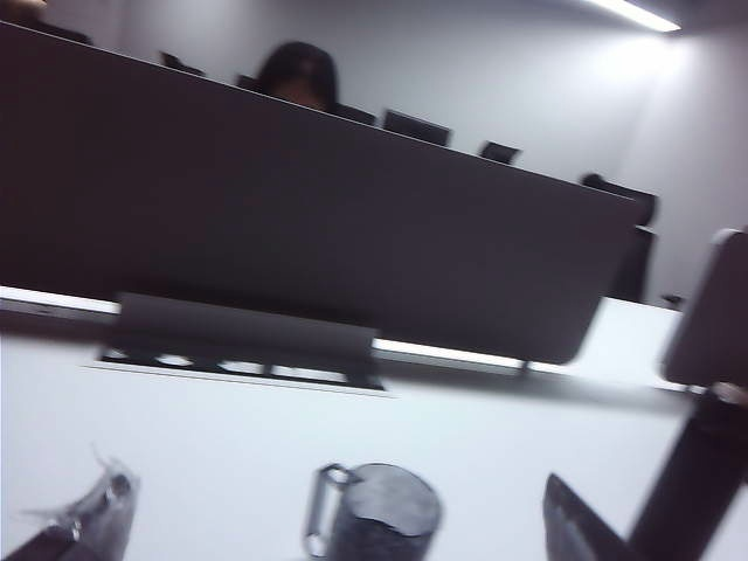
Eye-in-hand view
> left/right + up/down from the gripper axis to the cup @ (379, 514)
0.2 inches right, 9.8 inches down
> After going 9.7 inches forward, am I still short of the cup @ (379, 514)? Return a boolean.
false
